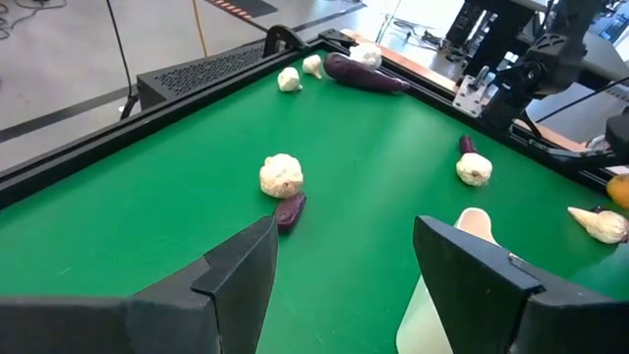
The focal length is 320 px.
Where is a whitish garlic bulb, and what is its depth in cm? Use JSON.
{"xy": [280, 171], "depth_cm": 32.2}
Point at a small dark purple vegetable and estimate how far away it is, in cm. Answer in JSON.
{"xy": [346, 70], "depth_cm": 54.4}
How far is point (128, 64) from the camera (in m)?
1.903
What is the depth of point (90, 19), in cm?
214.7
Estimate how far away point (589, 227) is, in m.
0.442
